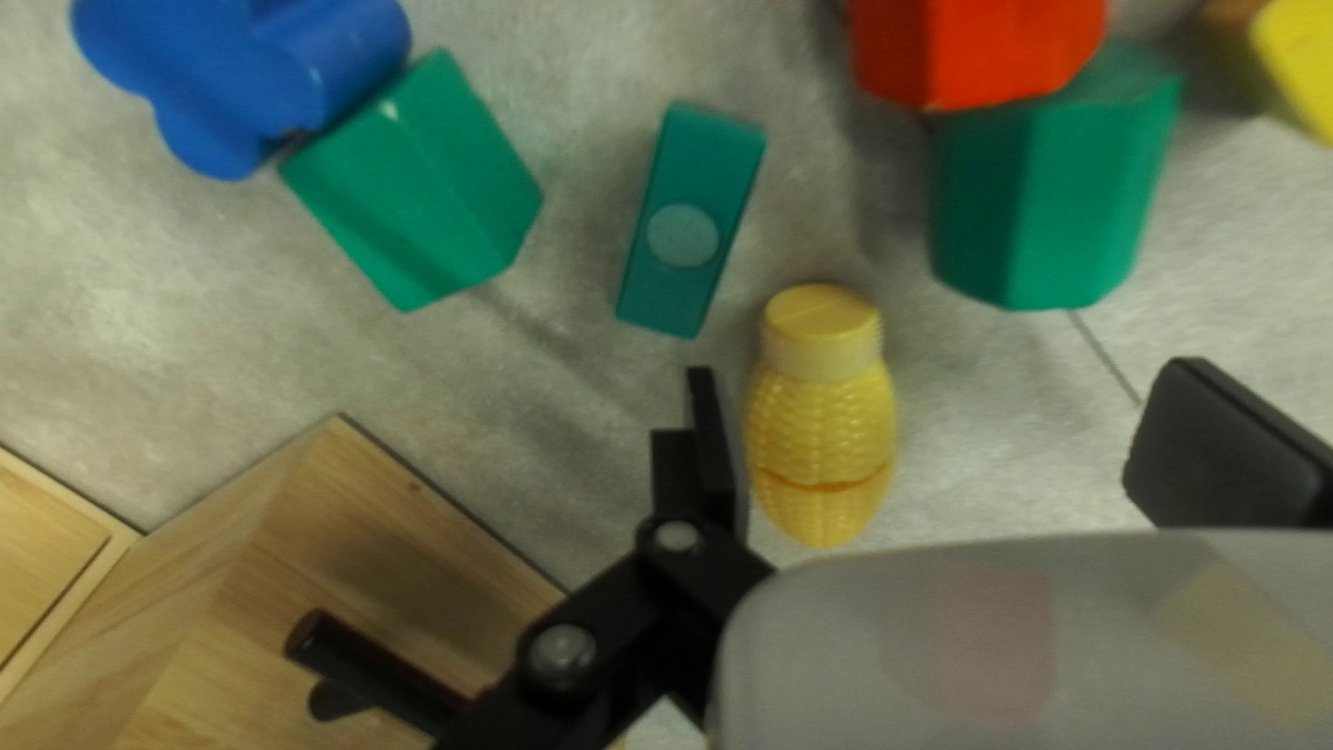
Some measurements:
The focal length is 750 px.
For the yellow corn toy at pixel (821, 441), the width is 35 millimetres.
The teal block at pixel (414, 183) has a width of 42 millimetres.
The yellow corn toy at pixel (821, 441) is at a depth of 177 millimetres.
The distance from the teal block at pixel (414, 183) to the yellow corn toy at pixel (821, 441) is 105 millimetres.
